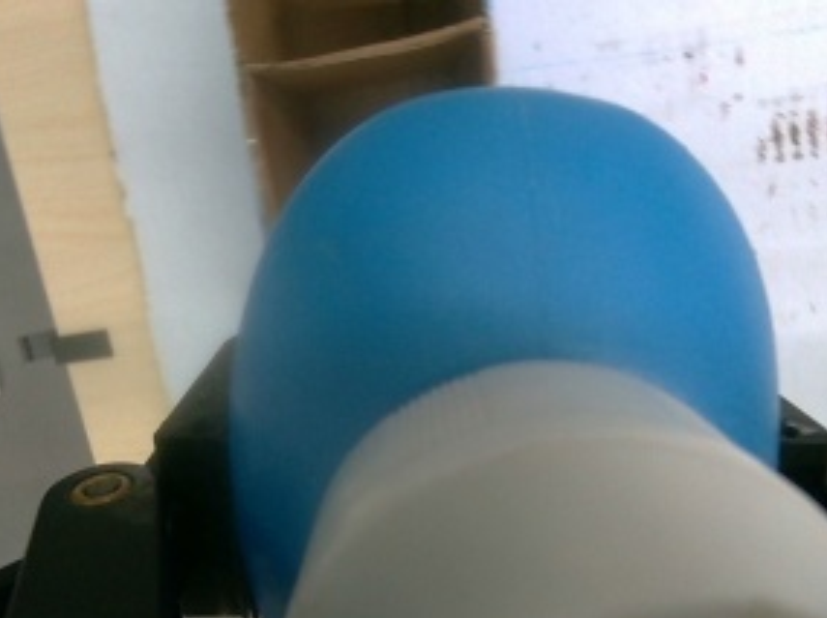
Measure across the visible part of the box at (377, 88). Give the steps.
Physical span ≈ 10.0 cm
Opposite edges: (245, 110), (491, 70)
Apparent span = sqrt((491 - 245)^2 + (110 - 70)^2) = 249 px
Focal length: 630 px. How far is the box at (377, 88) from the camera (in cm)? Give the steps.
Depth = focal length * physical span / apparent span = 630 * 10.0 / 249 = 25.3 cm
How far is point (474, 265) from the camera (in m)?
0.08
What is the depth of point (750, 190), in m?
0.41
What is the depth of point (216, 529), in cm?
9.4
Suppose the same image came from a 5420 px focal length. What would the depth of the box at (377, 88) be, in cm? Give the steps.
Depth = focal length * physical span / apparent span = 5420 * 10.0 / 249 = 217.7 cm
